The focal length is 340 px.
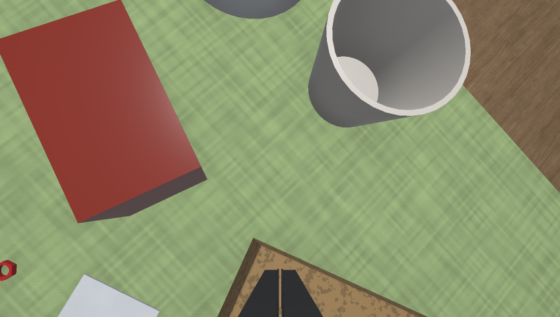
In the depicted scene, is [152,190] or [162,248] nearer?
[152,190]

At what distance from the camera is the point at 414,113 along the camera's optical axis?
169mm

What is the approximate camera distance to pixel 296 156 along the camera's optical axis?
238 millimetres

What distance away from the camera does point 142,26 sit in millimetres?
231

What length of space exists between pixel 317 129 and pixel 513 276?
0.612 feet

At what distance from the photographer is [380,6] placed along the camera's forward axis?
201mm

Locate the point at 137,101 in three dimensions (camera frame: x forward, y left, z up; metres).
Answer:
(0.145, 0.062, 0.025)

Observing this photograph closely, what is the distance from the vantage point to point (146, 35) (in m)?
0.231

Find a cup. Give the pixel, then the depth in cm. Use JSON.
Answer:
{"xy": [388, 60], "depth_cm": 23.4}

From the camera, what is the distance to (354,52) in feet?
0.805

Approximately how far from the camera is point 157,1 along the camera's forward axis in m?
0.235

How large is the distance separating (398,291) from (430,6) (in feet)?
0.609

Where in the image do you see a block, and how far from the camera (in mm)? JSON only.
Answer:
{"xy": [101, 113], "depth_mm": 142}

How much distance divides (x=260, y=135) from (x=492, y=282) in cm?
20.4

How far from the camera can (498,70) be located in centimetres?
133.5

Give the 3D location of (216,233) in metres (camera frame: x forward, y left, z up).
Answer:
(0.222, 0.042, -0.049)

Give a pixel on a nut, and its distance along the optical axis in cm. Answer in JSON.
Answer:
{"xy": [11, 269], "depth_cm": 19.4}

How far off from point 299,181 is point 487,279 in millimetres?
160

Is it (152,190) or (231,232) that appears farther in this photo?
(231,232)

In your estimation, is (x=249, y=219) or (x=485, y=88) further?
(x=485, y=88)
